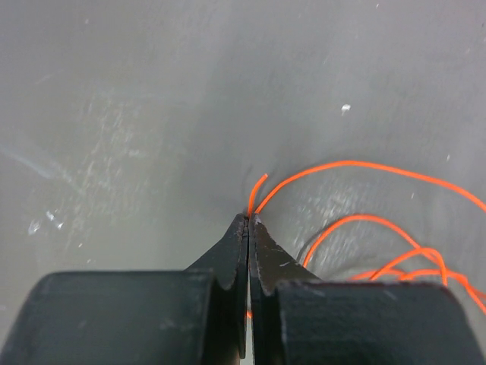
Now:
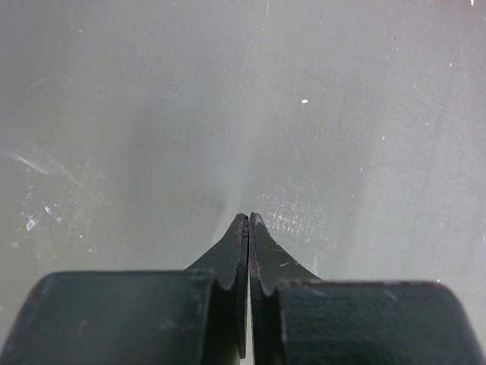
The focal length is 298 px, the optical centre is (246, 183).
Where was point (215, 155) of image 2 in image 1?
[229, 168]
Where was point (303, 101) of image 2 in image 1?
[344, 107]
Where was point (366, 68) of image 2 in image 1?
[435, 65]
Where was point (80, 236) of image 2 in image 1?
[80, 244]
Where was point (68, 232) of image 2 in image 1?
[68, 240]
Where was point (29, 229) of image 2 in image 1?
[30, 233]
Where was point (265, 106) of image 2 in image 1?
[294, 112]
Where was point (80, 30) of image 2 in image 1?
[87, 20]
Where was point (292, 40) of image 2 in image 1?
[337, 30]
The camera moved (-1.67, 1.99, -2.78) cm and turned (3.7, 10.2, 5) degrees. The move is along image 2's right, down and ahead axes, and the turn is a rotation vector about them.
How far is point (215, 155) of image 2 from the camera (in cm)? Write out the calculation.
Same point in image 1: (229, 168)
Lens distortion: small
With the camera's turn undone = (229, 168) rotated by (-3.7, -10.2, -5) degrees = (174, 191)
Shift in x = 174 - 215 = -41 px
Pixels from centre = 174 - 246 = -72 px
Depth = (focal length * move right - pixels from centre * move ahead) / shift = (298 * (-1.67) - (-72) * (-2.78)) / (-41) = (-497.66 - 200.16) / (-41) = -697.82 / (-41) = 17.0 cm
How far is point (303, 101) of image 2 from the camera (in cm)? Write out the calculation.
Same point in image 1: (344, 107)
Lens distortion: small
With the camera's turn undone = (344, 107) rotated by (-3.7, -10.2, -5) degrees = (281, 124)
Shift in y = 124 - 101 = 23 px
Pixels from centre = 124 - 183 = -59 px
Depth = (focal length * move down - pixels from centre * move ahead) / shift = (298 * 1.99 - (-59) * (-2.78)) / 23 = (593.02 - 164.02) / 23 = 429 / 23 = 18.7 cm
